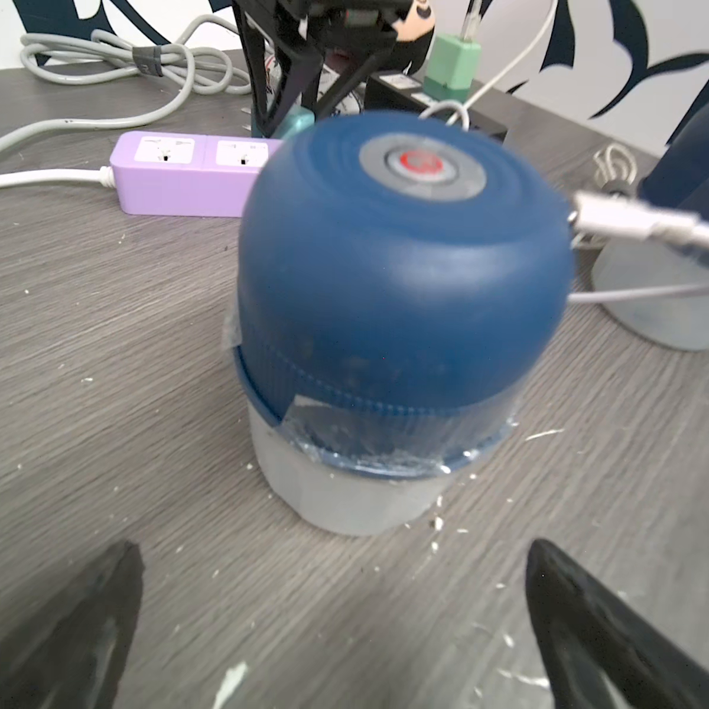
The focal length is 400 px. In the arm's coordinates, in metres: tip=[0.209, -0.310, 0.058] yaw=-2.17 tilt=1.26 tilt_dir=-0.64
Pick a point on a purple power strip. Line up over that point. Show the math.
Purple power strip: at (181, 175)
Spot straight below the gripper: (305, 618)
Error right in the image ~ -0.089 m
Error up in the image ~ 0.213 m
Image right, in the arm's axes = (cos(yaw), sin(yaw)) = (cos(-2.17), sin(-2.17)) = (-0.564, -0.826)
Image up, in the arm's axes = (-sin(yaw), cos(yaw)) = (0.826, -0.564)
Move = error right * image right + error up * image up = -0.089 * (-0.564, -0.826) + 0.213 * (0.826, -0.564) = (0.226, -0.047) m
New position = tip + move = (0.209, -0.310) + (0.226, -0.047) = (0.435, -0.357) m
Distance to move = sqrt(0.226**2 + (-0.047)**2) = 0.231 m
Lined up before the move (within 0.02 m)? 0.231 >= 0.02, so no
